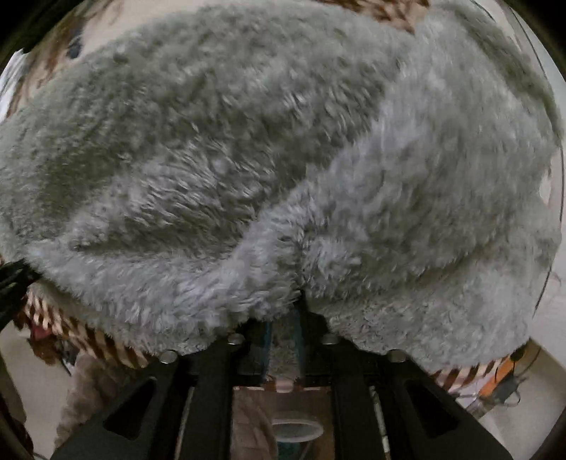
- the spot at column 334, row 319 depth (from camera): 96 millimetres
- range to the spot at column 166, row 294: 79 millimetres
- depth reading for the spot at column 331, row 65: 66 millimetres
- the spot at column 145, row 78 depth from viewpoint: 63 millimetres
